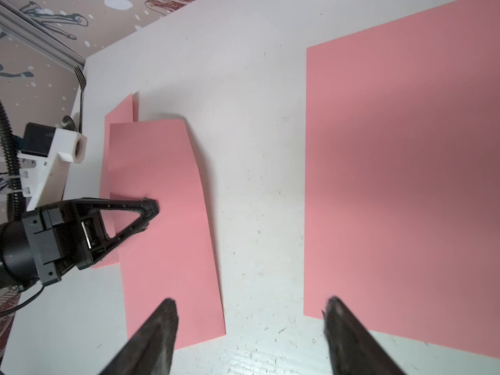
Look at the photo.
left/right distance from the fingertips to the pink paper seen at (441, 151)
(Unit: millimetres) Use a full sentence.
Compared with the fingertips, the pink paper seen at (441, 151) sits off to the side by 173 millimetres to the right.

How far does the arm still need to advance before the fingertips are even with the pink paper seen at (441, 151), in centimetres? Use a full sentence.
Only counting the approach direction, the pink paper seen at (441, 151) is forward of the fingertip plane by 14 centimetres.

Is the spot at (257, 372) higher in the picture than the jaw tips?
No.

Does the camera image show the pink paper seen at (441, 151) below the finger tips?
No.

